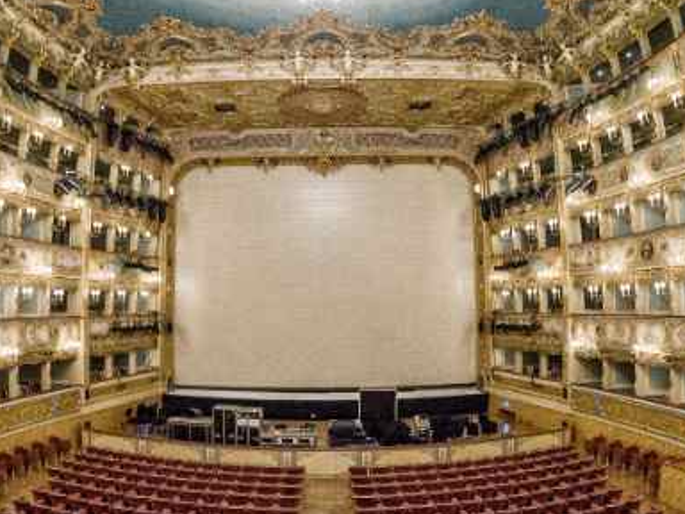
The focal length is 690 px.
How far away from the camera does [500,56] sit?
979 inches

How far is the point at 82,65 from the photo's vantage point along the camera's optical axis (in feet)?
78.8

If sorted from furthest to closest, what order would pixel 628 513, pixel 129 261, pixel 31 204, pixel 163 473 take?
pixel 129 261
pixel 31 204
pixel 163 473
pixel 628 513

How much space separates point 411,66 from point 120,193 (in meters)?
12.4

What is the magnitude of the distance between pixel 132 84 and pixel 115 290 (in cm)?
845

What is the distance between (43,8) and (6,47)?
179 centimetres

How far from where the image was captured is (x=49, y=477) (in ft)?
65.2

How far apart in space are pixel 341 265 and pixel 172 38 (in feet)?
40.1

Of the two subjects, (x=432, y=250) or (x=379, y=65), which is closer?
(x=379, y=65)

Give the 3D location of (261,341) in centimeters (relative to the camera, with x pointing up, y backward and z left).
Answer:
(-366, -3027, 361)

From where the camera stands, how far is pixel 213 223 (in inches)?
1210

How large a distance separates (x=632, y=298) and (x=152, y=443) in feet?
52.7

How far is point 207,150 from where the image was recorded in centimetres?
3075

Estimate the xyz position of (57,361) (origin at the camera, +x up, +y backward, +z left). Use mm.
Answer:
(-3793, -25059, 10480)

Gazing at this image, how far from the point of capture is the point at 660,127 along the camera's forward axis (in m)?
20.9

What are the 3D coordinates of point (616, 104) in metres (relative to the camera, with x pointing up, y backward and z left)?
(5.08, -22.79, -9.01)

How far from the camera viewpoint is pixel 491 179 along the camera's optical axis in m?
30.7

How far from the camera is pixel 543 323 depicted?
88.8ft

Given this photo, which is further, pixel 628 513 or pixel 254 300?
pixel 254 300

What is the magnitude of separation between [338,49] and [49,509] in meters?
17.2

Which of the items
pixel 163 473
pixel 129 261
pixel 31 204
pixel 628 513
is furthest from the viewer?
pixel 129 261

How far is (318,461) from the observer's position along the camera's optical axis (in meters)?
20.3

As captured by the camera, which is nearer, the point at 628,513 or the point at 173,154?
the point at 628,513
